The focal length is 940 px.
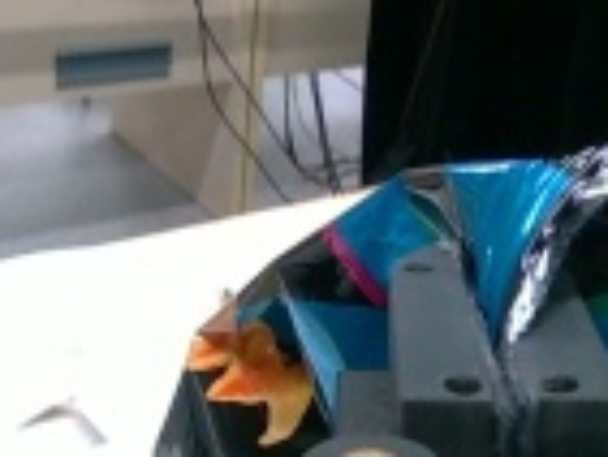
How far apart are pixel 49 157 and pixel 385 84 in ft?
2.679

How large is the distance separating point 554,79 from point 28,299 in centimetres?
135.2

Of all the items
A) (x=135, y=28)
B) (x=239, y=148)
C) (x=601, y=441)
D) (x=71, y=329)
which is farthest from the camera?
(x=239, y=148)

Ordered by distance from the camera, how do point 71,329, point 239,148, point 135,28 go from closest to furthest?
point 71,329, point 135,28, point 239,148

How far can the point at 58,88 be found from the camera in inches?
63.03

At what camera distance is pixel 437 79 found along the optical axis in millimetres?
1622

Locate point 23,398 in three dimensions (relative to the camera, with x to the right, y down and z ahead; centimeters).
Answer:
(-12.8, 7.9, 43.8)

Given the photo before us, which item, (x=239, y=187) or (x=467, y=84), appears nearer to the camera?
(x=467, y=84)

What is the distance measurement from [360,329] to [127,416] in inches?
13.22

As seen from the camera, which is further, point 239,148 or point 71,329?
point 239,148

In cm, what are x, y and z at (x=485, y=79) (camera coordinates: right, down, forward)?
(32.3, -26.3, 165.0)

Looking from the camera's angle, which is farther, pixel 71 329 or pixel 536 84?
pixel 536 84

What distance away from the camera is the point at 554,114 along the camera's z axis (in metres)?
1.660

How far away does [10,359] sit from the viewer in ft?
1.449

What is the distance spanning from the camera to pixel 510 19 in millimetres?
1607

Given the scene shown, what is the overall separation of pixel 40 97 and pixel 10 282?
3.966 ft

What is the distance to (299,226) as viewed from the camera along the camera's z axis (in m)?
0.703

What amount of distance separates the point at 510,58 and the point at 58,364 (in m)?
1.348

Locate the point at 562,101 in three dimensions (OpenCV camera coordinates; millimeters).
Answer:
(462, -226, 1644)

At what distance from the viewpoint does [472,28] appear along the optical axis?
1.587m

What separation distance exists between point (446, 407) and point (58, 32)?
5.130 ft

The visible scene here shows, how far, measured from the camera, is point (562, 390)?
0.083 m

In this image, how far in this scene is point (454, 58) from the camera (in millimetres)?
1599
